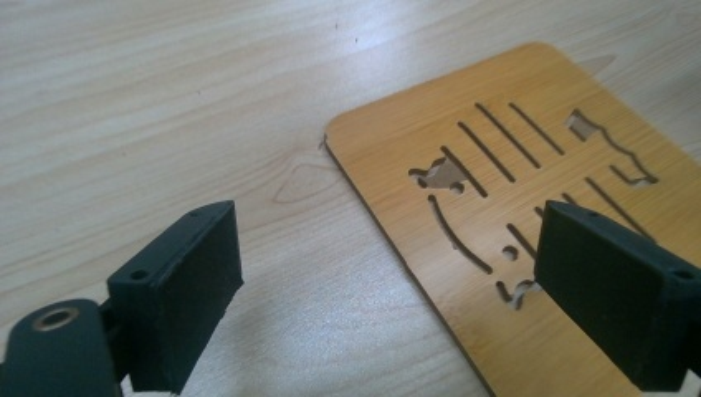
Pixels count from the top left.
The point at (615, 22) is at a depth of 0.215 meters.
Of the point at (43, 262) and the point at (207, 148), the camera is closer to the point at (43, 262).
The camera sees the point at (296, 209) at a depth of 0.137 meters.
The point at (316, 263) has a depth from the camera of 0.126 meters.
The point at (207, 148) lies at a distance from the point at (296, 209) of about 0.048 meters.
The range from the camera to the point at (30, 181) is 0.135 meters.
The actual distance between the point at (30, 181) and the point at (164, 98) is close to 0.059 meters.
The point at (164, 98) is at a depth of 0.160 meters.
